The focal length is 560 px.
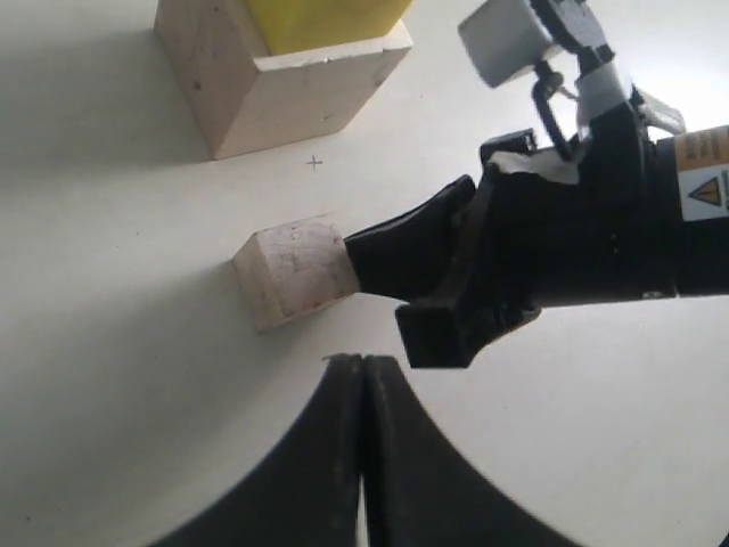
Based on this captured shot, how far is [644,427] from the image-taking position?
1.168ft

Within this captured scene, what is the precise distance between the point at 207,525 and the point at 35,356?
0.647ft

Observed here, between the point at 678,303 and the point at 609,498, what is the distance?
0.16 meters

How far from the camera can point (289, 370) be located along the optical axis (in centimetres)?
26.6

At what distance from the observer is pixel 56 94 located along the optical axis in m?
0.26

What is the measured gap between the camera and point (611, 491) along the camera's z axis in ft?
1.08

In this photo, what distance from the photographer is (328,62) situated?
9.17 inches

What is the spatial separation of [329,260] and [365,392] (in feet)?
0.48

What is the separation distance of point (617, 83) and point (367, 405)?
13.9 centimetres

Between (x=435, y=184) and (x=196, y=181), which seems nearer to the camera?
(x=196, y=181)

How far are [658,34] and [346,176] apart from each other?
1.217 ft

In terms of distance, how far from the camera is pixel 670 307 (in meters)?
0.40

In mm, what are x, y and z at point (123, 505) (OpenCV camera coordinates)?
(-93, 100, 221)

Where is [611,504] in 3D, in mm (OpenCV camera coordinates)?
(143, 147, 326)

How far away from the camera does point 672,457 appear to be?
35.9 centimetres

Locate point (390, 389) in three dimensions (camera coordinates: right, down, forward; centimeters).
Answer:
(0.5, 2.5, 9.9)

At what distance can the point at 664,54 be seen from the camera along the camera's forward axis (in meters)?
0.51

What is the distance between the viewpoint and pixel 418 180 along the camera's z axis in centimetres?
33.7

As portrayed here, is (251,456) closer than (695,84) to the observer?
Yes

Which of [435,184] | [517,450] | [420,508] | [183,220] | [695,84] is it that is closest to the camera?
[420,508]

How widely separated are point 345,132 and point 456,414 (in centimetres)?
16.8

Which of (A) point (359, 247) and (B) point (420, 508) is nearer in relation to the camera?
(B) point (420, 508)

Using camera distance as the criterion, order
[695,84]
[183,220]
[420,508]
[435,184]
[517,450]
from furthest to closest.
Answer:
[695,84] → [435,184] → [517,450] → [183,220] → [420,508]
